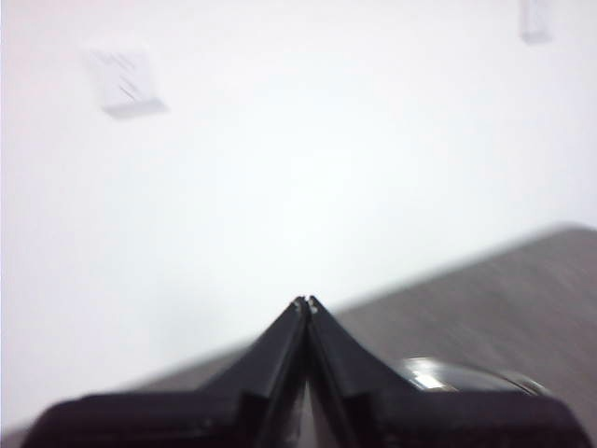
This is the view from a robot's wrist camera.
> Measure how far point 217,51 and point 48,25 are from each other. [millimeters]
around 229 mm
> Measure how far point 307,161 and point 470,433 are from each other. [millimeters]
around 740 mm
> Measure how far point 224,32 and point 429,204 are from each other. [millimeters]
around 528 mm
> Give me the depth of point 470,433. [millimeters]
around 52 mm
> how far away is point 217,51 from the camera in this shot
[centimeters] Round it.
around 66 cm
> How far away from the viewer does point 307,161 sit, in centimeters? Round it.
around 78 cm
